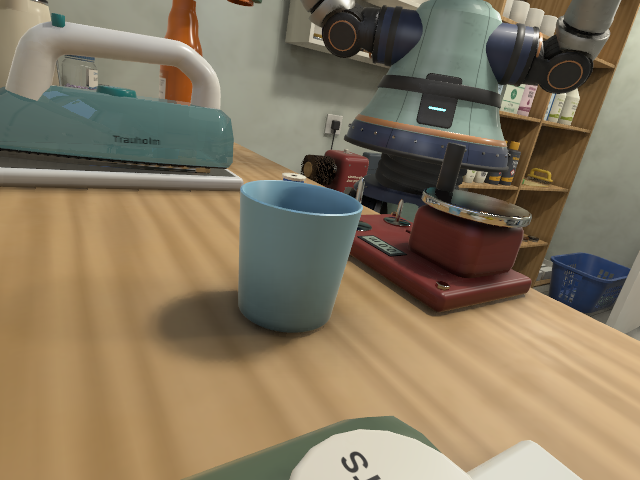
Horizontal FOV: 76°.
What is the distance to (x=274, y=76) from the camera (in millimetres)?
1622

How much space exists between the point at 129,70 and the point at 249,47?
43.7 cm

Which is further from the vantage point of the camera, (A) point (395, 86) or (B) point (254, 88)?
(B) point (254, 88)

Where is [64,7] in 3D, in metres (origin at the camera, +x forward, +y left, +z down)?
(1.206, 0.752, -0.684)

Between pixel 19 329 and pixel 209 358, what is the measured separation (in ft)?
0.308

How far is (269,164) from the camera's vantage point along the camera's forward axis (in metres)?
0.743

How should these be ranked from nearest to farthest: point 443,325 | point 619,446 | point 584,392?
point 619,446 < point 584,392 < point 443,325

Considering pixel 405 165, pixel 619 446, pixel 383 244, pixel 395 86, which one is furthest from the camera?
pixel 405 165

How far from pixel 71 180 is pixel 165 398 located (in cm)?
32.9

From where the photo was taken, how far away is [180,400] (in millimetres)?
176

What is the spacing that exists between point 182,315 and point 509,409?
0.183 meters

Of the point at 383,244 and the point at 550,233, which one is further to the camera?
the point at 550,233

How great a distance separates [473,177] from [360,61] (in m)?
0.809

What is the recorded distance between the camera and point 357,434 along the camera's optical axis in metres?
0.068

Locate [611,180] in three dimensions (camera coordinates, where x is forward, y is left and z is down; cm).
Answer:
(298.2, -212.2, -43.3)

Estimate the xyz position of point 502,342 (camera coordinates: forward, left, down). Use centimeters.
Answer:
(27.1, -12.1, 6.8)

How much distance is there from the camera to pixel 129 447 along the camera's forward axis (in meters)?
0.150

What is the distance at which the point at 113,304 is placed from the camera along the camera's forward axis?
0.236 meters

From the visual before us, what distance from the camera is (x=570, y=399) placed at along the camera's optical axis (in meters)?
0.224

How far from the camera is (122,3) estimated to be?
1276 millimetres

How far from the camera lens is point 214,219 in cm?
40.6

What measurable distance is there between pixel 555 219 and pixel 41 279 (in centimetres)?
293.9

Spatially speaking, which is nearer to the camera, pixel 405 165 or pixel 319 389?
pixel 319 389
